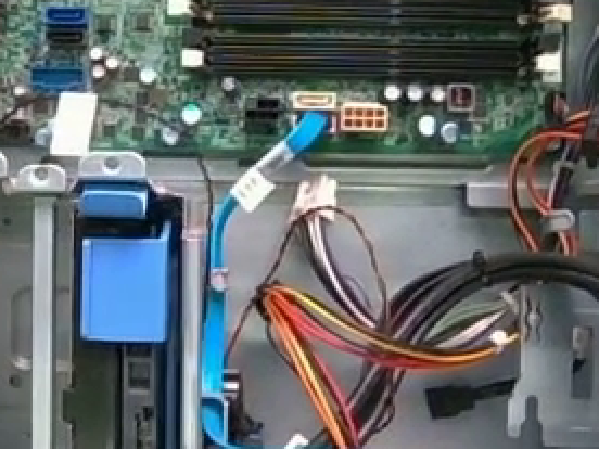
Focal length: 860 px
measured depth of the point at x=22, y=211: 0.369 meters.
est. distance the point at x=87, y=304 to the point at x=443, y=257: 0.202 meters.
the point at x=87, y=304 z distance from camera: 0.216 meters.
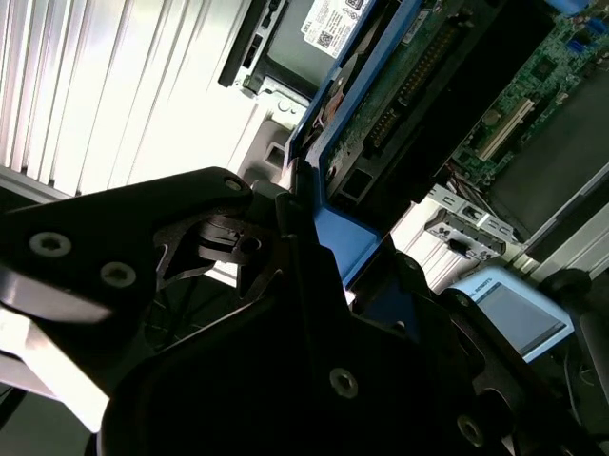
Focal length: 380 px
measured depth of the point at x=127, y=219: 0.081 meters.
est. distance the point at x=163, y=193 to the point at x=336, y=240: 0.062 meters.
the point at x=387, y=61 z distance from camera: 0.138 meters.
